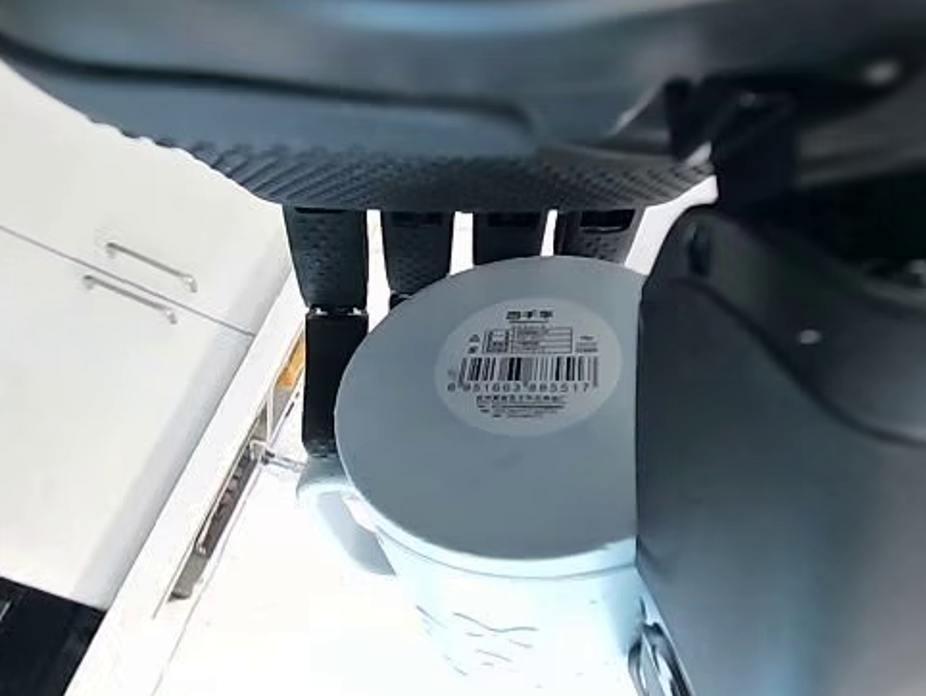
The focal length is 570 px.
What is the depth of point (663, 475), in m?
0.062
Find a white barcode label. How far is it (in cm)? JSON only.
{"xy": [529, 368], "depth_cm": 9.0}
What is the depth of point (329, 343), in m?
0.134
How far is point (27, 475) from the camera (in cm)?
70.7
